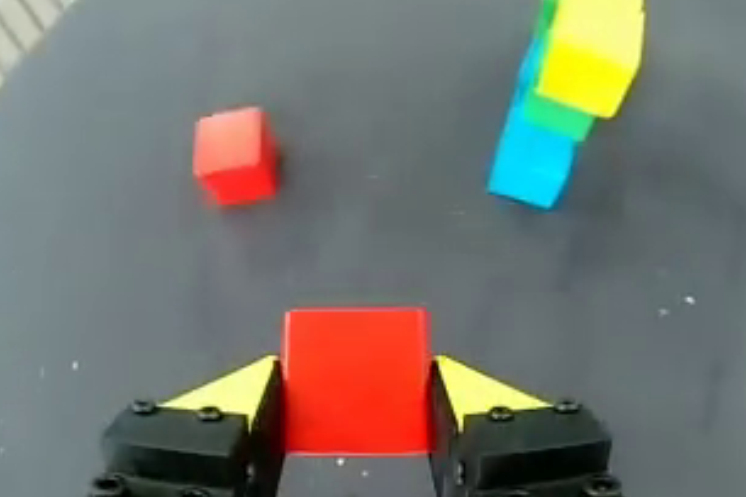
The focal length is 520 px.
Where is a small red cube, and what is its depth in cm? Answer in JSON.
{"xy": [237, 147], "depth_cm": 21.4}
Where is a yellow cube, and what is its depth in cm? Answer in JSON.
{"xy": [593, 54], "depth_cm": 15.5}
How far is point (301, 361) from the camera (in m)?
0.103
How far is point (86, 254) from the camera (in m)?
0.229
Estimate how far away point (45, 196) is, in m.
0.250
